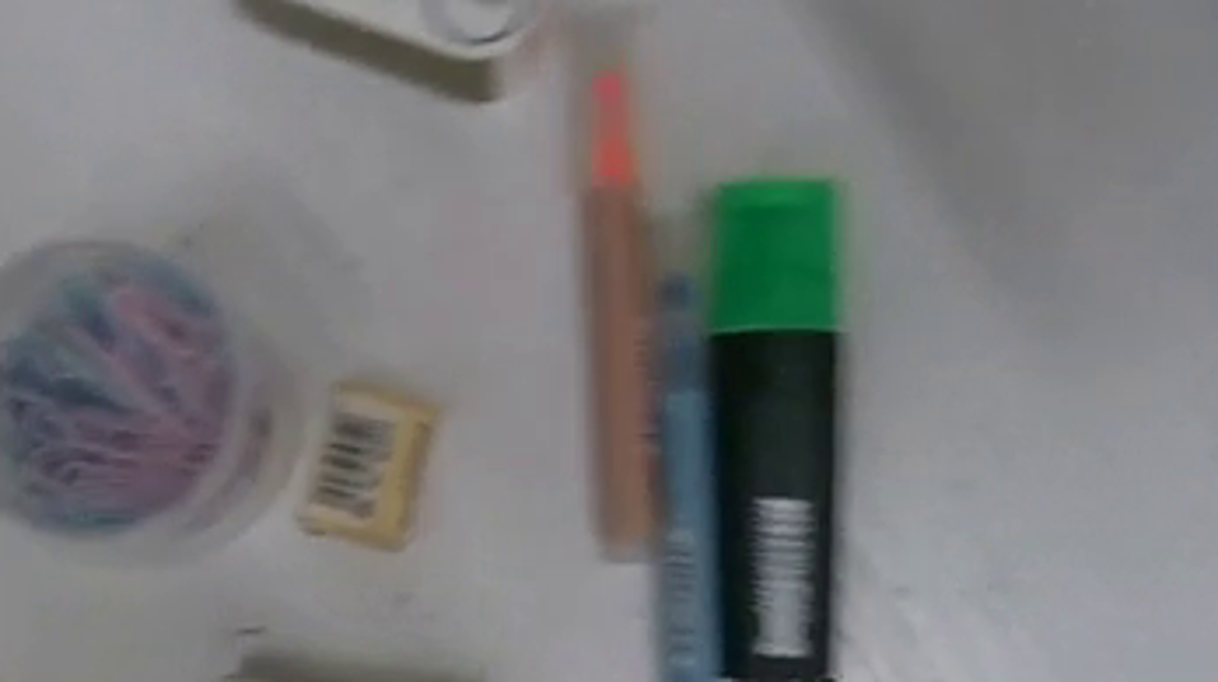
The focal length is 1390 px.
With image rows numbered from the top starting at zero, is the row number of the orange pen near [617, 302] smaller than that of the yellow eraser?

Yes

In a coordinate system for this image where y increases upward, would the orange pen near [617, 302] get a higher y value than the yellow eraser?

Yes

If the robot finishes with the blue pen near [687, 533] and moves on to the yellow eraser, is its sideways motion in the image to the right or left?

Left

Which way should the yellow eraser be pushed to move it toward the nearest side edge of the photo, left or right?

Left

